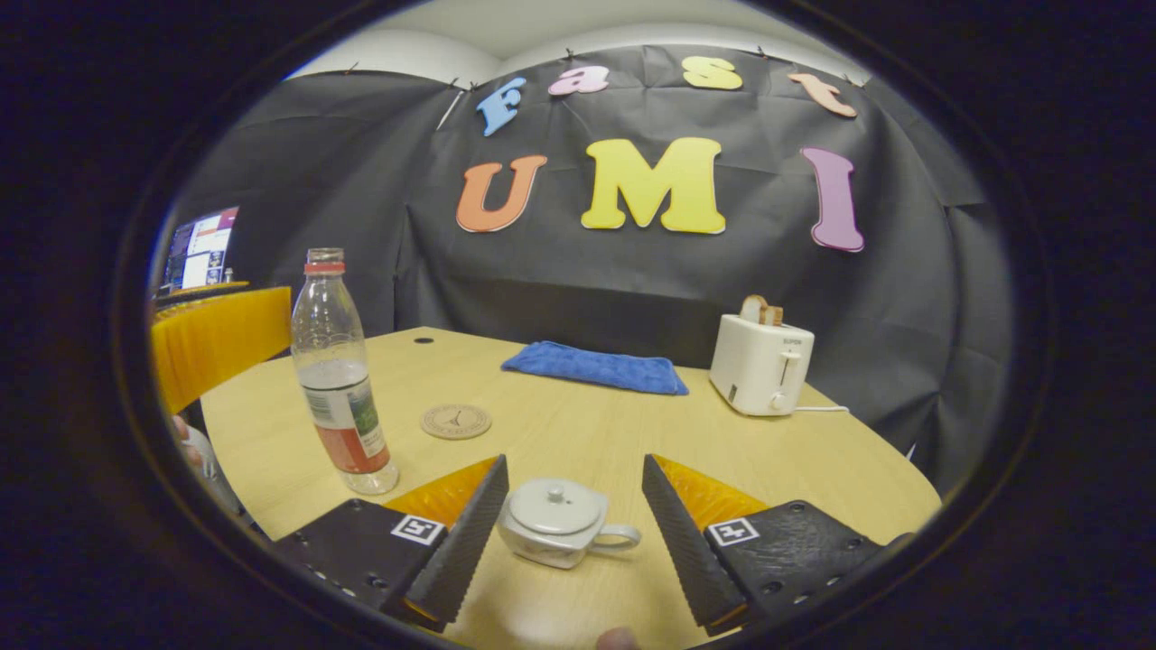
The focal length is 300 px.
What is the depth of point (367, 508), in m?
0.07
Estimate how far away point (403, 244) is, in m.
1.05
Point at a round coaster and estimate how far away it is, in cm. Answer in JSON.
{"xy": [457, 422], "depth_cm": 34.2}
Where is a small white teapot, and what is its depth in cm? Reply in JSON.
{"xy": [555, 520], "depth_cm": 13.0}
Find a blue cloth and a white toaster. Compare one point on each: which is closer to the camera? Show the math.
Blue cloth: pixel (596, 366), depth ≈ 59.0 cm
White toaster: pixel (759, 364), depth ≈ 39.5 cm
Depths: 39.5 < 59.0
Closer: white toaster
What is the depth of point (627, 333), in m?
0.75
